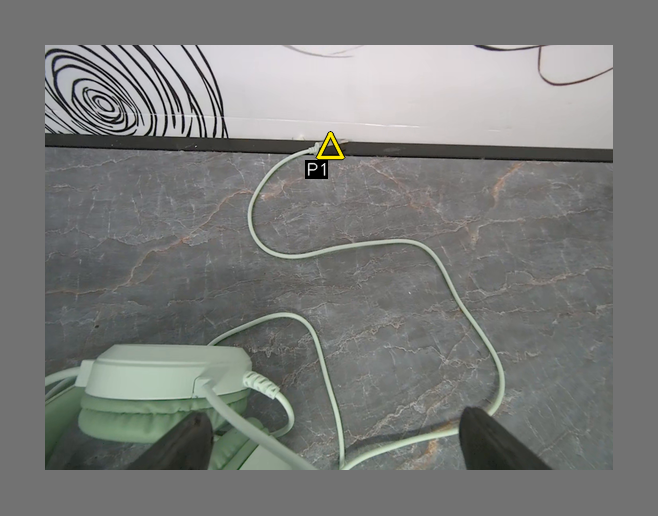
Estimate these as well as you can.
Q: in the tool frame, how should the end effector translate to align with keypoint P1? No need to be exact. left 0 centimetres / up 7 centimetres
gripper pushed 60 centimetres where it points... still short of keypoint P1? no
